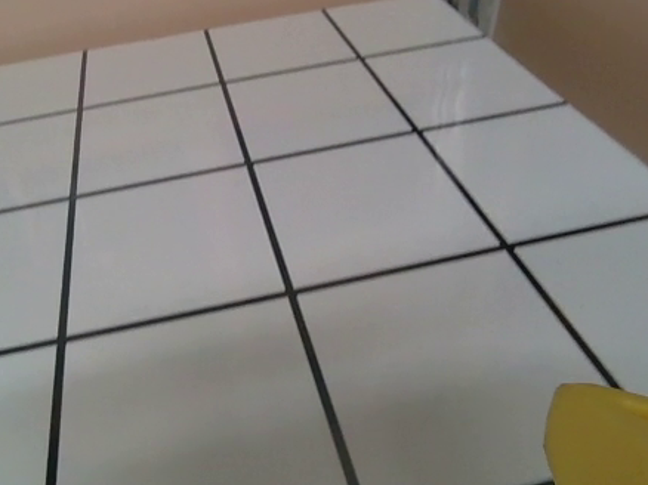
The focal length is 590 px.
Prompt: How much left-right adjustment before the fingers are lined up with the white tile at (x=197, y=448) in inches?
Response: 0.7 left

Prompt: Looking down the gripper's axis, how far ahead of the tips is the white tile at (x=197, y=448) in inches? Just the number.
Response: 3.0

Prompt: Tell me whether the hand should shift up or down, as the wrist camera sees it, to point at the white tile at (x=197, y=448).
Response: down

